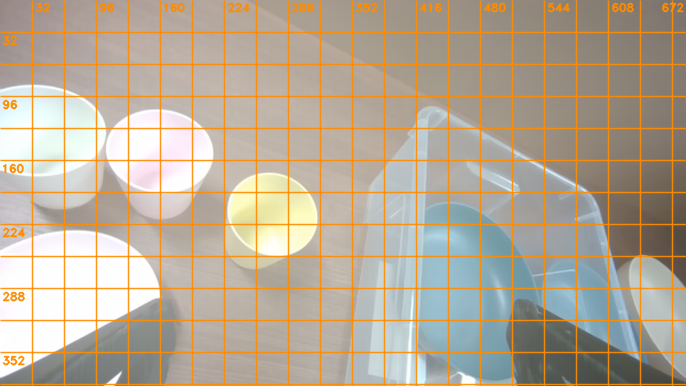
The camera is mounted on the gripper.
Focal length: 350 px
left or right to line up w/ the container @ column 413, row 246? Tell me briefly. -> From what I can see, right.
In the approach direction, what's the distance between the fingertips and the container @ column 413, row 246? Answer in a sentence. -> That'd be 6.4 inches.
